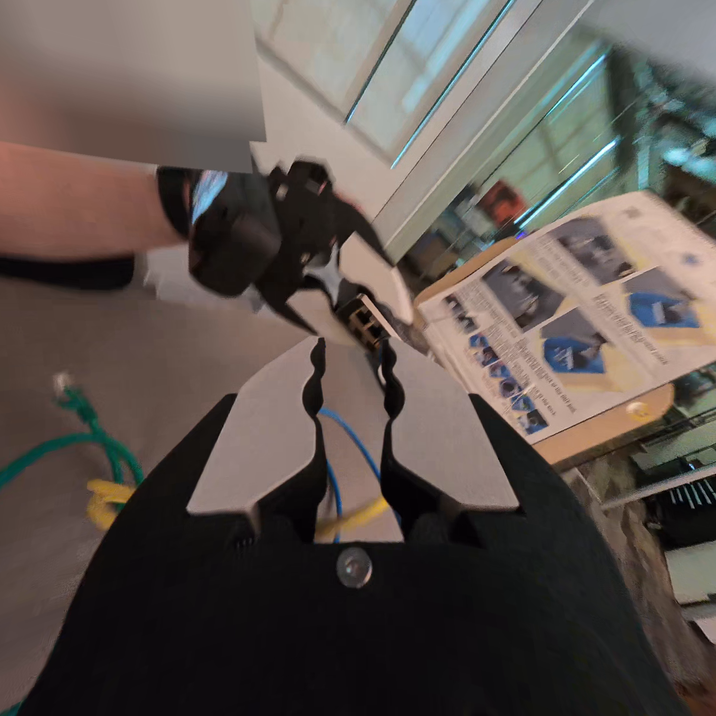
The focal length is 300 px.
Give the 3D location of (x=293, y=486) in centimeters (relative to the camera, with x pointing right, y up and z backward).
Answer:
(-1.5, -2.9, -6.8)

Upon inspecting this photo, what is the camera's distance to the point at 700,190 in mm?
3908

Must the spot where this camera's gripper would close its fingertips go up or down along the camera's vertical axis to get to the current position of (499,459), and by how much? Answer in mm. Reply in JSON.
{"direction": "down", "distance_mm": 32}

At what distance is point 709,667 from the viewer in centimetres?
238.5

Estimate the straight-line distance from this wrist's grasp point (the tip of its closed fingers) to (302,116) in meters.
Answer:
3.133

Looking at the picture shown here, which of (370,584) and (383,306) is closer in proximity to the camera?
(370,584)

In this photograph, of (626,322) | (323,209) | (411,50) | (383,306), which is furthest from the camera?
(411,50)

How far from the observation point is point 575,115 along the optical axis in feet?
12.020

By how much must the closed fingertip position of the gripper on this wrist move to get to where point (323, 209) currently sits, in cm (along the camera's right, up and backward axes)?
(-2.2, 9.1, -5.3)

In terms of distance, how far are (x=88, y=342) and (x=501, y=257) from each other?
1.882ft

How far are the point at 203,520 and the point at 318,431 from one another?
0.032m

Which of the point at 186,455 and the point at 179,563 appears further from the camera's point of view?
the point at 186,455

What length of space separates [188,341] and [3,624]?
26.6cm

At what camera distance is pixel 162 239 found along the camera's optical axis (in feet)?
0.896

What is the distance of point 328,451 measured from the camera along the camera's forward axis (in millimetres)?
411

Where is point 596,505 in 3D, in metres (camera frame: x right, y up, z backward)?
(2.429, -1.505, -3.064)

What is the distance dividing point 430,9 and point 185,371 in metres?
3.438

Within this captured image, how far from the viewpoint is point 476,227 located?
3.381 m

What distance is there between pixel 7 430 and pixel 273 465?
11.58 inches

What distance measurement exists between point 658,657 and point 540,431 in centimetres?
303.2

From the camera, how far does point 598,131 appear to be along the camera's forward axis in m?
3.996

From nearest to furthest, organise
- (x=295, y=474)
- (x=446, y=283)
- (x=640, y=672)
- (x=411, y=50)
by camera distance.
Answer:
(x=640, y=672) → (x=295, y=474) → (x=446, y=283) → (x=411, y=50)

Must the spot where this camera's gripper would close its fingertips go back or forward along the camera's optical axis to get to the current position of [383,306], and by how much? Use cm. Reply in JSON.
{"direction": "forward", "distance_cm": 10.0}

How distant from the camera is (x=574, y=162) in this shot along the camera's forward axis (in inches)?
171.00

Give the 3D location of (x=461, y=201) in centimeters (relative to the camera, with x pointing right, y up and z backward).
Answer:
(119.3, 180.1, -345.0)

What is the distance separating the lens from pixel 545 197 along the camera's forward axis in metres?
4.730

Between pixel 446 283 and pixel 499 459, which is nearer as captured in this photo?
pixel 499 459
